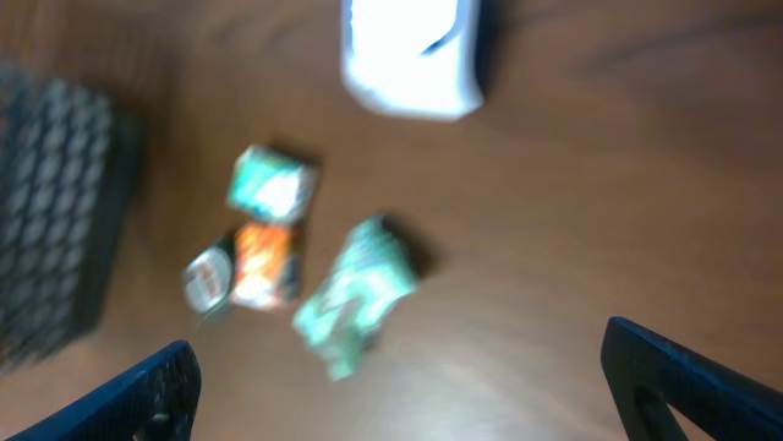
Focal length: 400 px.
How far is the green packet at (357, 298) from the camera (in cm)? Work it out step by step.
True size ≈ 5.5 cm
Endpoints: (329, 277), (383, 317)
Size in pixels = sqrt((383 - 329)^2 + (317 - 277)^2) = 67 px
Distance from the camera = focal length * true size / size in pixels = 400 * 5.5 / 67 = 32.8 cm
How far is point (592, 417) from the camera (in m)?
0.256
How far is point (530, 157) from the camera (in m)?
0.284
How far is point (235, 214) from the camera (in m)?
0.421
